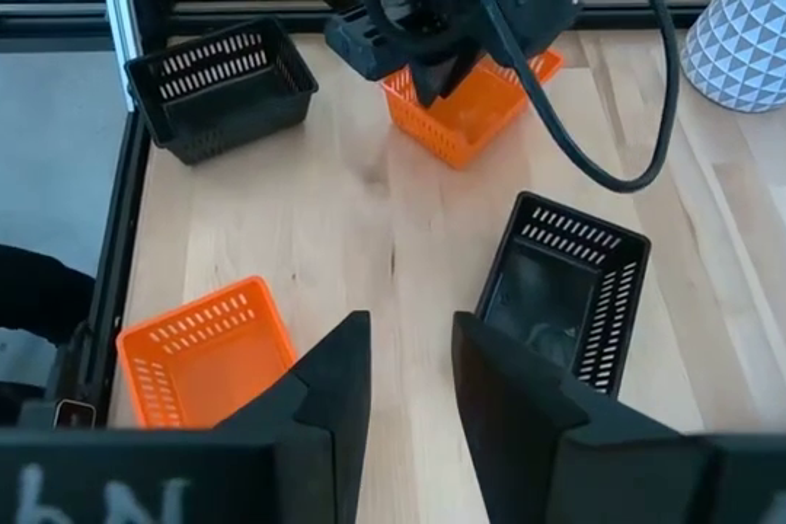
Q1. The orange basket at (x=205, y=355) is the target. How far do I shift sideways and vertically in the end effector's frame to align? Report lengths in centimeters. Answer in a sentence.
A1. In the gripper frame, pointing the fingers straight at the orange basket at (x=205, y=355) calls for a shift of 13.6 centimeters left and 14.9 centimeters down.

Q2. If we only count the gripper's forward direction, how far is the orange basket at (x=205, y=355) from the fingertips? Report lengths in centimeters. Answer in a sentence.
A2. Ignoring sideways offset, the orange basket at (x=205, y=355) is ahead of the fingertips along the gripper's pointing direction by 23.6 centimeters.

